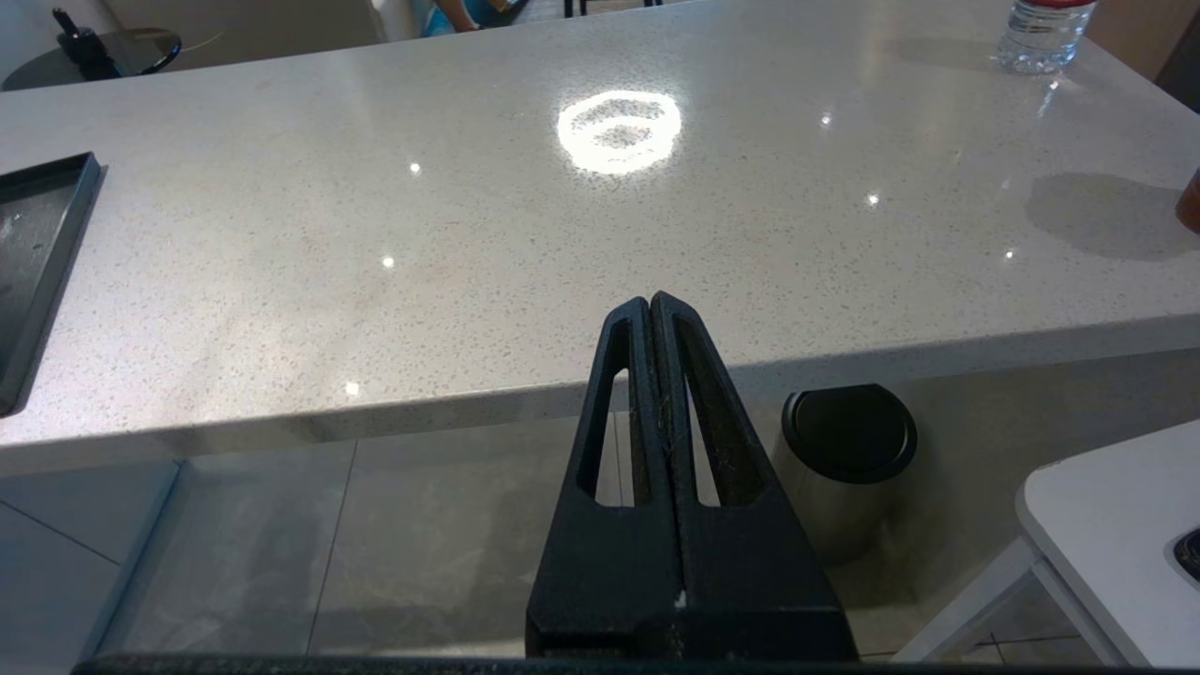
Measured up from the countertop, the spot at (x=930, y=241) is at 0.00 metres.
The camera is 0.31 metres above the countertop.
